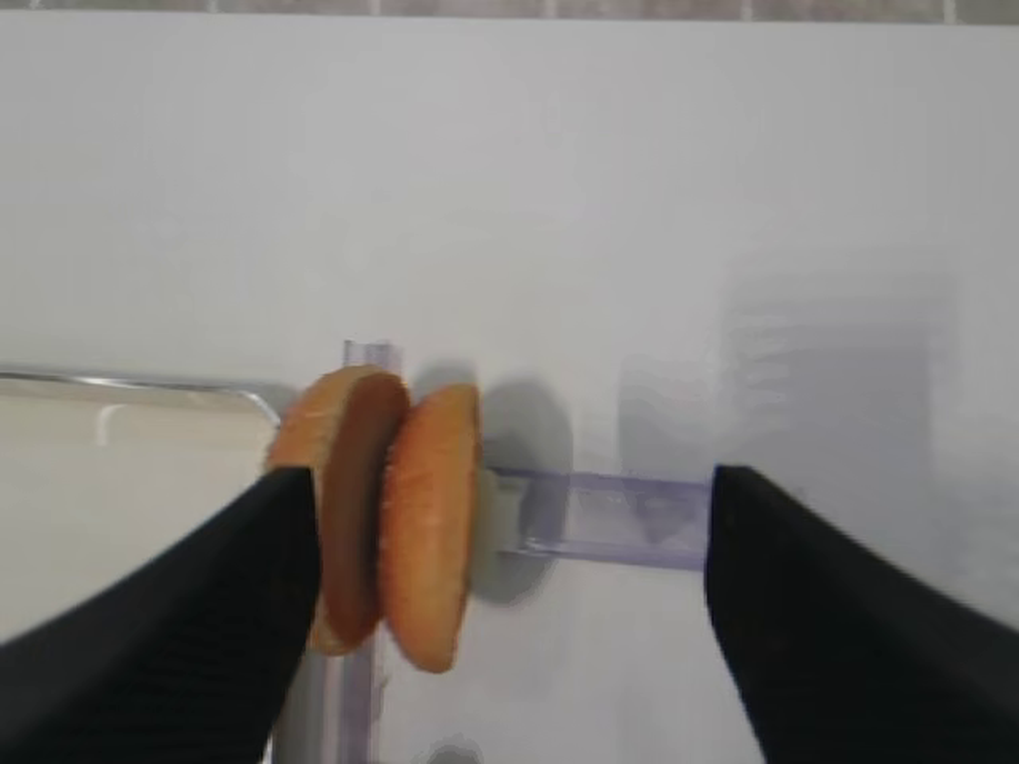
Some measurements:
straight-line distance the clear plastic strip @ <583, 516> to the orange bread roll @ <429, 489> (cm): 10.2
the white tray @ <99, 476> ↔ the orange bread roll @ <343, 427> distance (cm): 17.1
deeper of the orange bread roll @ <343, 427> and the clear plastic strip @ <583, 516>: clear plastic strip
